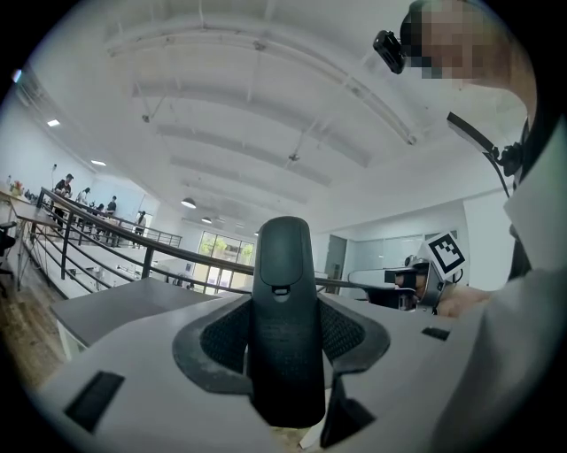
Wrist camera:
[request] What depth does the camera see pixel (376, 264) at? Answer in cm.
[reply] Pixel (376, 264) sits about 399.1 centimetres away.
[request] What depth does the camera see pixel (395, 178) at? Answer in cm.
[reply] Pixel (395, 178) sits about 225.5 centimetres away.
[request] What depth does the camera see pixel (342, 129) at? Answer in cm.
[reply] Pixel (342, 129) sits about 222.5 centimetres away.
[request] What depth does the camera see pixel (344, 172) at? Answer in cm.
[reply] Pixel (344, 172) sits about 346.1 centimetres away.
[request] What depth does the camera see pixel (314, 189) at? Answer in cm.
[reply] Pixel (314, 189) sits about 472.5 centimetres away.
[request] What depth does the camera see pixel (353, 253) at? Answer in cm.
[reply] Pixel (353, 253) sits about 493.6 centimetres away.
